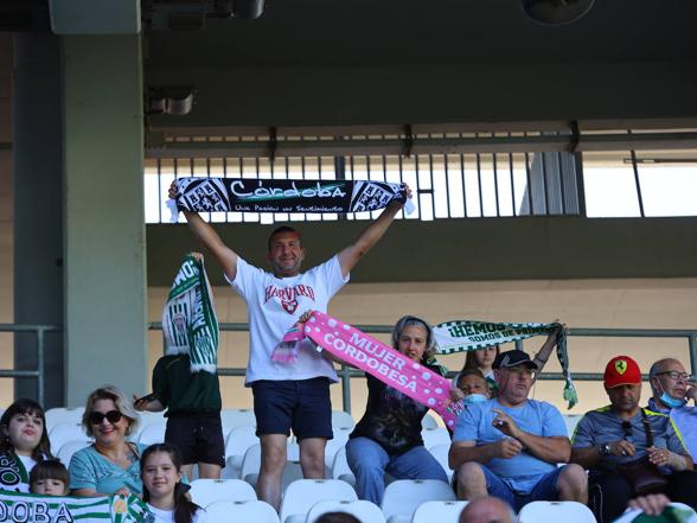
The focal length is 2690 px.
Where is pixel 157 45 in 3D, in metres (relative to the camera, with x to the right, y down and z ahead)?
(-1.64, -1.85, 23.02)

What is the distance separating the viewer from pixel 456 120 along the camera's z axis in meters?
24.1

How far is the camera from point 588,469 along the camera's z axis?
11849 mm

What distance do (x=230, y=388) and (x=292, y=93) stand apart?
357 inches

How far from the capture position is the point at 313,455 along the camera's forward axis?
11953mm

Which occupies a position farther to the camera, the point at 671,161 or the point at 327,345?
the point at 671,161

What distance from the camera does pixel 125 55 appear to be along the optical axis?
17831 mm

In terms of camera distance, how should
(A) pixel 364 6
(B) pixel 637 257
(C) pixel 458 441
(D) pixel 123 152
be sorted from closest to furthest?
1. (C) pixel 458 441
2. (D) pixel 123 152
3. (A) pixel 364 6
4. (B) pixel 637 257

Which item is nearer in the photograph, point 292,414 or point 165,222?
point 292,414

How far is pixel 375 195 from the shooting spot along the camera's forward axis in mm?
13750

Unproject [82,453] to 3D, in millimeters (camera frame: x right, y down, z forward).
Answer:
(-1061, 765, 10713)

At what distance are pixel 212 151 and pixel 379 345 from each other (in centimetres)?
1295

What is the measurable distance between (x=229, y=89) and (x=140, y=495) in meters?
13.8

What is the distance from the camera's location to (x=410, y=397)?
12445 mm

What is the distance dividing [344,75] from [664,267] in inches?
194

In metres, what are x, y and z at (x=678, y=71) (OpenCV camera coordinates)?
(2.99, -1.72, 24.31)

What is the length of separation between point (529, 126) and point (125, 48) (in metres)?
7.38

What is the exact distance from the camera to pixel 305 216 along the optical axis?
1097 inches

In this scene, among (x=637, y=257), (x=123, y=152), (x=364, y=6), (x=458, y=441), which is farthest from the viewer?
(x=637, y=257)

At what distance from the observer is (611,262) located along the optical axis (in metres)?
27.5

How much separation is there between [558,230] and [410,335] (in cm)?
1492

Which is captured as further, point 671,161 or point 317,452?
point 671,161

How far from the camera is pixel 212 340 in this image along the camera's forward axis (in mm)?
12501
